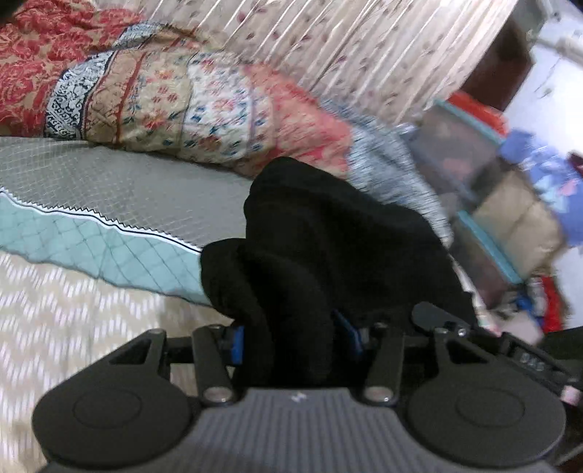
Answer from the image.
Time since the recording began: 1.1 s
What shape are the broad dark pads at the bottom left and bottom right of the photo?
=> They are broad and rounded, like flattened discs.
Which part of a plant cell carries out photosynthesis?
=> The chloroplast
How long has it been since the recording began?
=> 1.1 seconds
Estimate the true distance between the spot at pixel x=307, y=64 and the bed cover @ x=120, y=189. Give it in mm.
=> 990 millimetres.
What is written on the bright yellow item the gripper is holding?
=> The item by the gripper is black, not bright yellow, and no writing can be seen on it.
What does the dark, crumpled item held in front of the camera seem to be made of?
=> Black fabric
